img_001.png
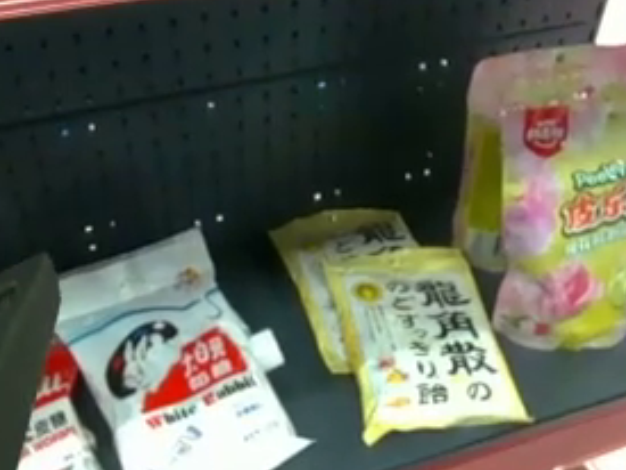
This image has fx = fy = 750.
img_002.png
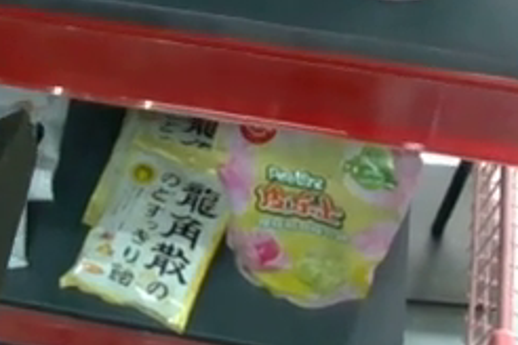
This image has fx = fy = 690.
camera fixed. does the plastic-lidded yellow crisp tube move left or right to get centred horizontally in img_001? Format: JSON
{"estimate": "left"}
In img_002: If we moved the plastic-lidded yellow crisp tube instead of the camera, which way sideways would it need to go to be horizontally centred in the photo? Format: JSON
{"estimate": "right"}
